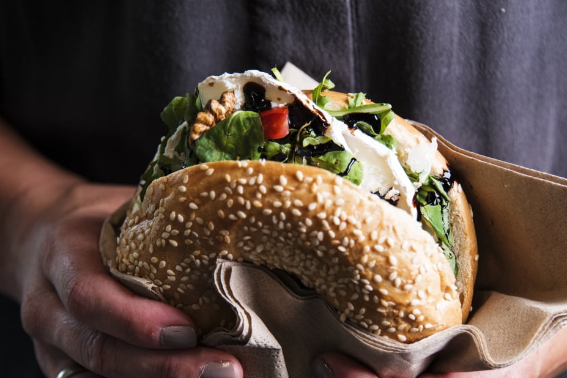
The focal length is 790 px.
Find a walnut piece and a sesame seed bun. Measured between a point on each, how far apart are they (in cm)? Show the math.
Walnut piece: pixel (212, 115), depth ≈ 25.2 cm
Sesame seed bun: pixel (307, 230), depth ≈ 23.3 cm
Offset across the image ≈ 4.8 cm
Depth offset = 25.2 − 23.3 = 1.9 cm
Distance = √(offset across the image² + depth offset²) = √(4.8² + 1.9²) = 5.2 cm
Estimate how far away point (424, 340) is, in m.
0.25
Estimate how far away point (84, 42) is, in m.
0.36
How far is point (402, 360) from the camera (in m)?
0.25
